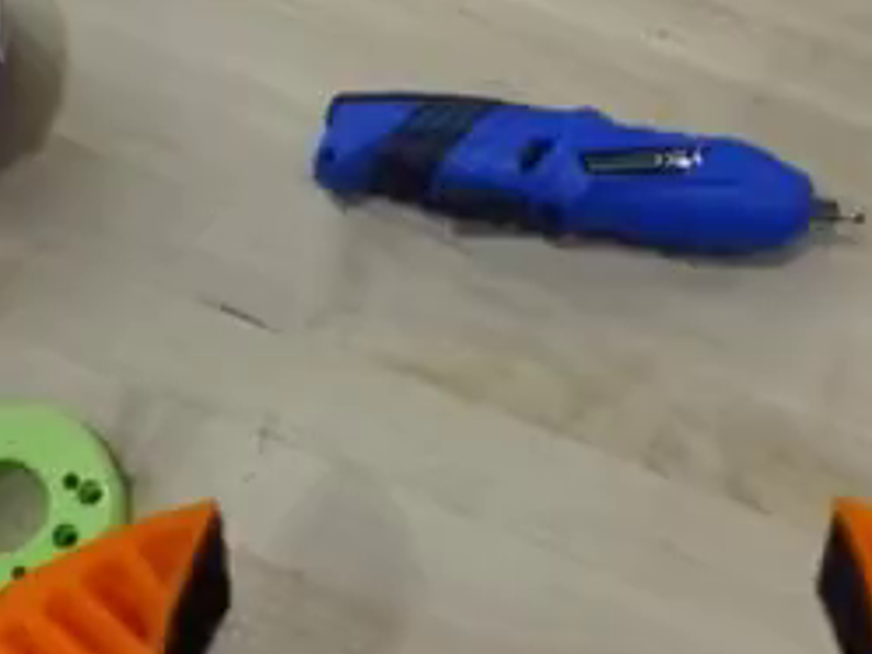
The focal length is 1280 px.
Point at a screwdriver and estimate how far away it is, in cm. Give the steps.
Pixel: (569, 176)
Endpoints: (322, 138), (863, 213)
Size in the image = √((863 − 322)² + (213 − 138)²) = 546 px
Actual size ≈ 24.0 cm
Distance = focal length × actual size / size in the image = 1280 × 24.0 / 546 = 56.3 cm
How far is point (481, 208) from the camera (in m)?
0.540
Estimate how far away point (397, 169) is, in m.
0.531
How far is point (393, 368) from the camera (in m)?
0.545
